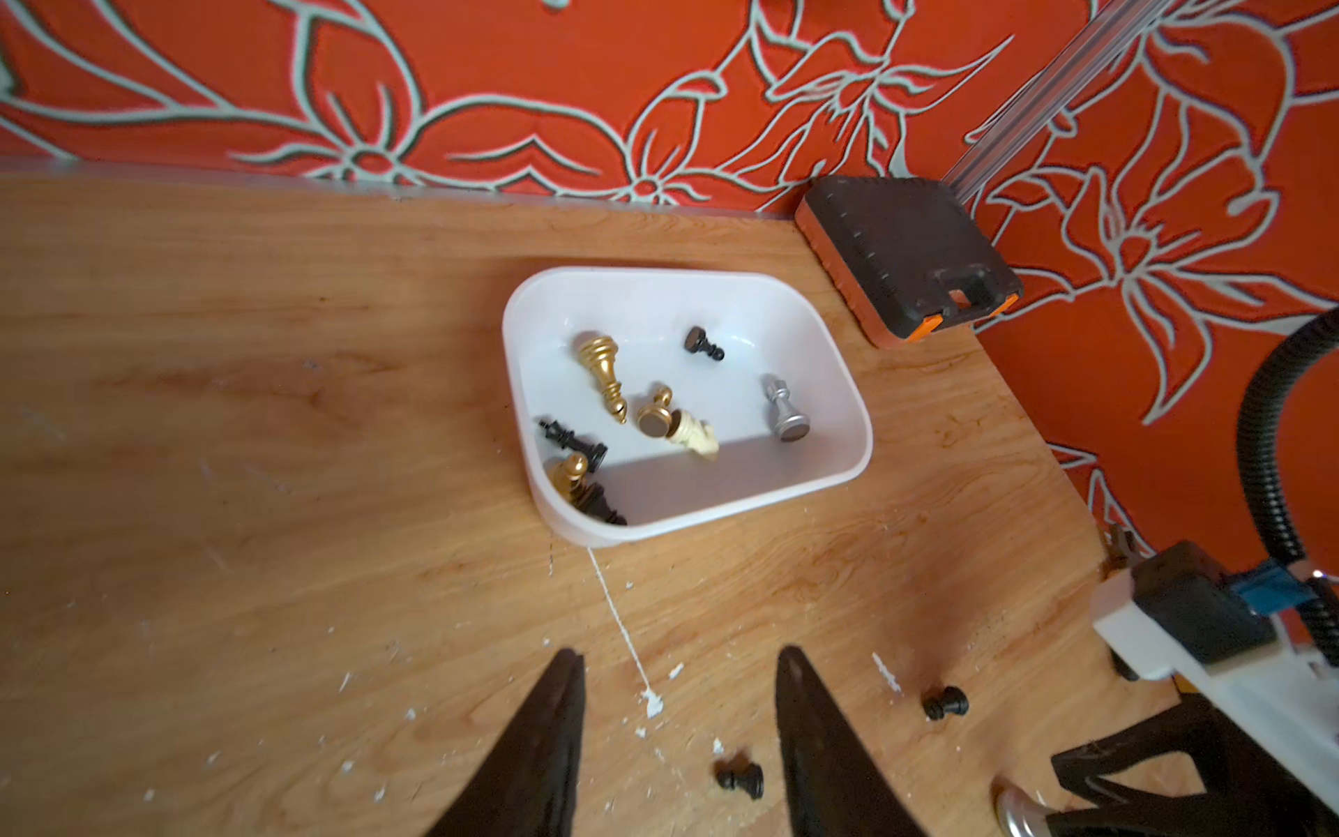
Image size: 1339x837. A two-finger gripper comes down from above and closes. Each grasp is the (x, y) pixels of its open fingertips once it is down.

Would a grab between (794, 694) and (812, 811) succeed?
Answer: No

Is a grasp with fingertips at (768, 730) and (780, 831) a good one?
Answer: No

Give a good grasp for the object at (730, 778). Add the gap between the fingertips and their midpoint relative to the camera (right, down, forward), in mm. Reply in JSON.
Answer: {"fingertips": [[715, 757], [762, 808]], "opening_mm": 36, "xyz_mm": [33, 194, 257]}

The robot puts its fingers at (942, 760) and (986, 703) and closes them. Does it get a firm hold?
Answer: No

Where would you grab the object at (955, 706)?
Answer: [[930, 672], [951, 735]]

